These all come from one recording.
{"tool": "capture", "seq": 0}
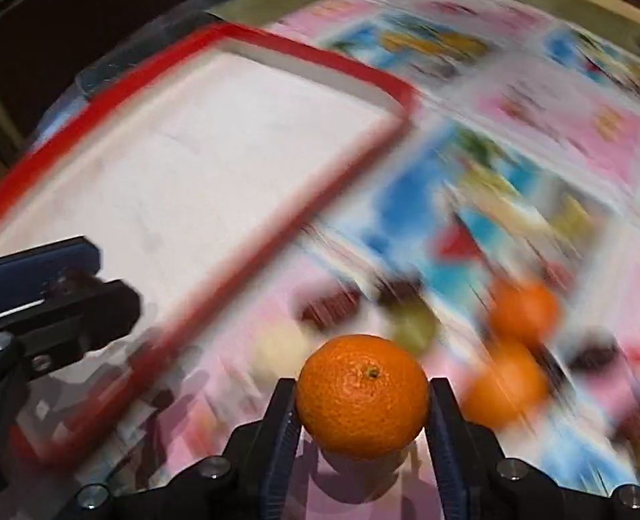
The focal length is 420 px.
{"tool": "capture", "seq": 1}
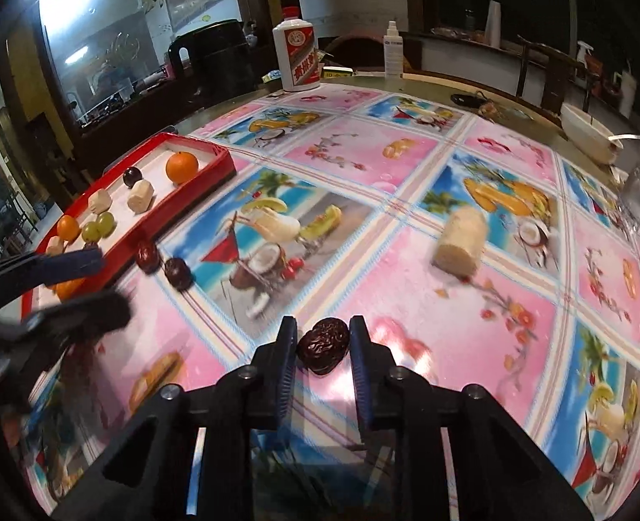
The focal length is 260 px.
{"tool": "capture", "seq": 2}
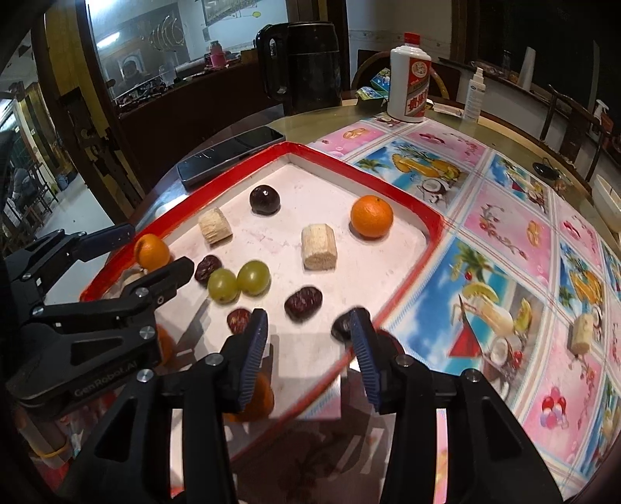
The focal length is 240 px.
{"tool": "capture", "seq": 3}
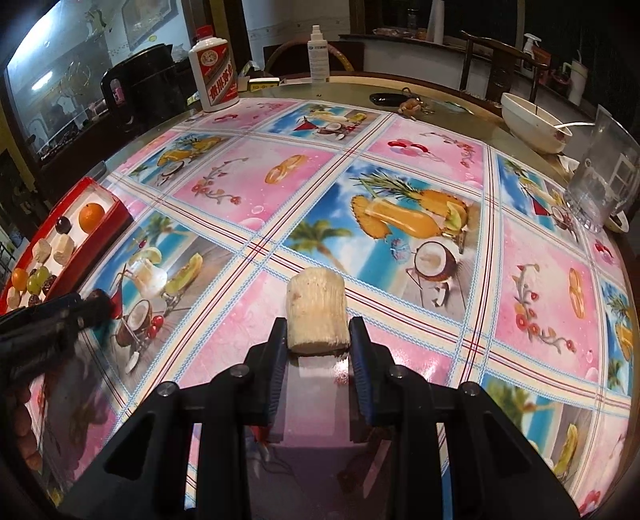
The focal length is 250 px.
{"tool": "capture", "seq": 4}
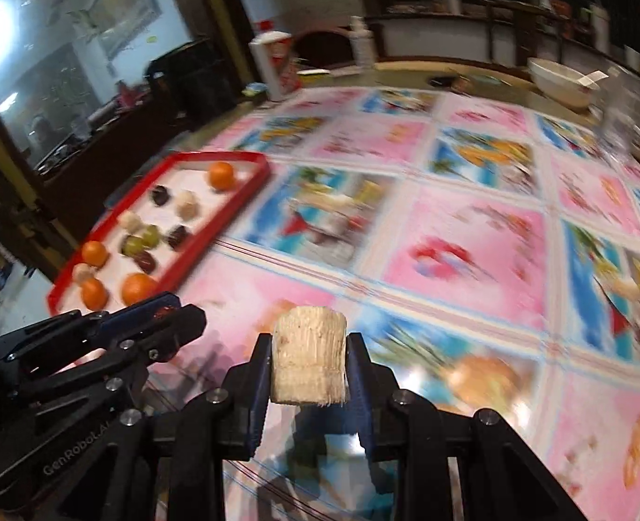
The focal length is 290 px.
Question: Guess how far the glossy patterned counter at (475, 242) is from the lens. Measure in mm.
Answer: 206 millimetres.

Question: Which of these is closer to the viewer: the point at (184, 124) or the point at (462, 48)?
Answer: The point at (184, 124).

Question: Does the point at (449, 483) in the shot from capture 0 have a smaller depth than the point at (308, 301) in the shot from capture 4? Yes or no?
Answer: Yes.

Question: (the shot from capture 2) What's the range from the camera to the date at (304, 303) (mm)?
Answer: 155 millimetres.

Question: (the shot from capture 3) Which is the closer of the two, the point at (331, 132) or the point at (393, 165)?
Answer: The point at (393, 165).

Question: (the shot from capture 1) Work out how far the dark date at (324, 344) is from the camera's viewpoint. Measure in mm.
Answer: 111 millimetres.

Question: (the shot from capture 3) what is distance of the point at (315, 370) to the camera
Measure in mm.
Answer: 117 millimetres.

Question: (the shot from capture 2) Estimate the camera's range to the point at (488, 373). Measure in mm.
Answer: 124 millimetres.

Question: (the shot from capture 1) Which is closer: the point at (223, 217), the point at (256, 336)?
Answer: The point at (256, 336).

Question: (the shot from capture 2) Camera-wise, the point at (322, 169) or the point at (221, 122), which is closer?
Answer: The point at (322, 169).

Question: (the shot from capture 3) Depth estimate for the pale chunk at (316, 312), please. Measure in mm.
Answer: 104 millimetres.

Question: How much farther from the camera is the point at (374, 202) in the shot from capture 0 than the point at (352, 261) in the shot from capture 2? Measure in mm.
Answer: 38 millimetres.

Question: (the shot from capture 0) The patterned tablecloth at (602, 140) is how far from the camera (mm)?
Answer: 249 millimetres.

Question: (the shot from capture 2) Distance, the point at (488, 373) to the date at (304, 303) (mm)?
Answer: 152 millimetres.

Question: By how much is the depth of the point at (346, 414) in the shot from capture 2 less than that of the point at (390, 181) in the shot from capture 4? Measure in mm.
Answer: 151 millimetres.

